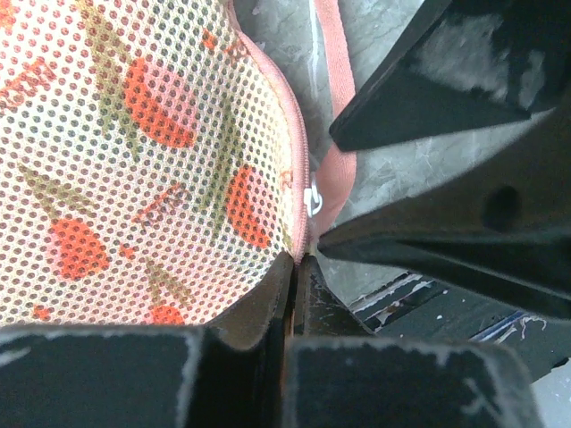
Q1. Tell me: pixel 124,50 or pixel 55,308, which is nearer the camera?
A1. Pixel 124,50.

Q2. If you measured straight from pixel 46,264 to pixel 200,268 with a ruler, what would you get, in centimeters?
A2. About 5.6 cm.

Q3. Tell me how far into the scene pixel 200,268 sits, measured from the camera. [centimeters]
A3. About 15.7 cm.

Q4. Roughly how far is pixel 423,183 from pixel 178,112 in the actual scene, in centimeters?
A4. About 12.0 cm.

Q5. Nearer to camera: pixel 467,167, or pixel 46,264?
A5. Pixel 46,264.

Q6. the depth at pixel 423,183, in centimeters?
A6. About 18.9 cm.

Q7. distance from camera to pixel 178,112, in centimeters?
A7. About 14.0 cm.

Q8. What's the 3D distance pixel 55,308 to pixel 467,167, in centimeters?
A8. About 19.4 cm.

